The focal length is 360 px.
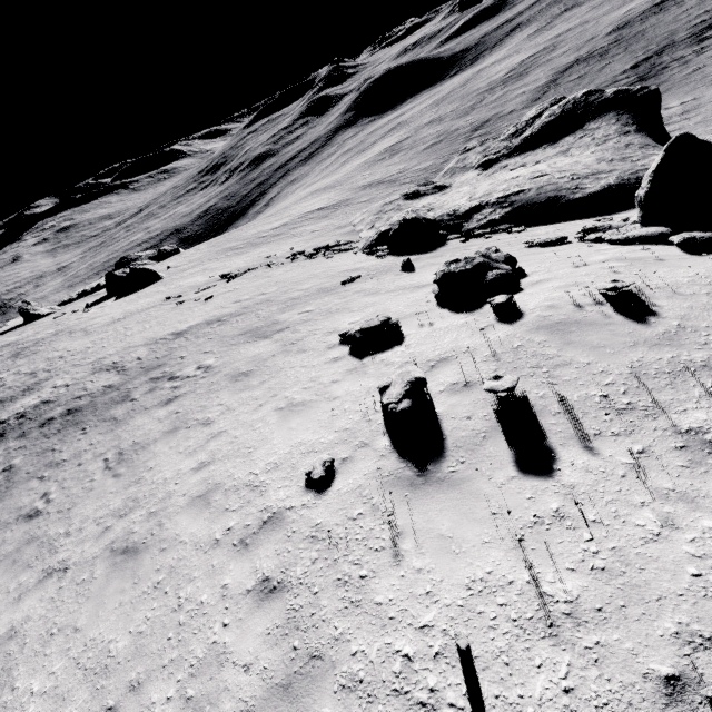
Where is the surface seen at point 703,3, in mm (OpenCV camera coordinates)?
(46722, -47320, 47844)

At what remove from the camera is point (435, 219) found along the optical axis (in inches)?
945

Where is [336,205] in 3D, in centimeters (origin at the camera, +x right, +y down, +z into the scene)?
(-271, -2099, 4956)

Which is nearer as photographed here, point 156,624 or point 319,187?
point 156,624

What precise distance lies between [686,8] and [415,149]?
39805mm

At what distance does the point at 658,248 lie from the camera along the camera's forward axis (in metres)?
9.32

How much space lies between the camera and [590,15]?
7506cm

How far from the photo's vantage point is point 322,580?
4.18 meters

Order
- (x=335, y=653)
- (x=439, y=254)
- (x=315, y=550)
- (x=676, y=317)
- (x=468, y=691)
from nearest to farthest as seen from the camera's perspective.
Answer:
1. (x=468, y=691)
2. (x=335, y=653)
3. (x=315, y=550)
4. (x=676, y=317)
5. (x=439, y=254)

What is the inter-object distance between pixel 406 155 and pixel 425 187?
100ft

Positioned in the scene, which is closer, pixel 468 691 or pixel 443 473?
pixel 468 691

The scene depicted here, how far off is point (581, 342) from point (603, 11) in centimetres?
10469

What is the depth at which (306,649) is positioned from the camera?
365cm

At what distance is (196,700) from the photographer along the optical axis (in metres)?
3.86

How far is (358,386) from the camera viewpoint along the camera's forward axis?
308 inches

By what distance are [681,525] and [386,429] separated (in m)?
3.72

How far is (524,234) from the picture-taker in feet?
58.3

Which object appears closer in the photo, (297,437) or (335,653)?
(335,653)

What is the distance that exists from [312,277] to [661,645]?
1999cm

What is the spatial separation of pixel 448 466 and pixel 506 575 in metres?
1.63

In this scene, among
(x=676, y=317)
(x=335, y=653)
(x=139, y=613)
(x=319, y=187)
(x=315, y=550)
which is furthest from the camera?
(x=319, y=187)

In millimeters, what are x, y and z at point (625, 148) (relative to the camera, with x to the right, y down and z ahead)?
(18341, -14106, 24203)

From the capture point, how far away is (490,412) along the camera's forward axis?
18.1 ft
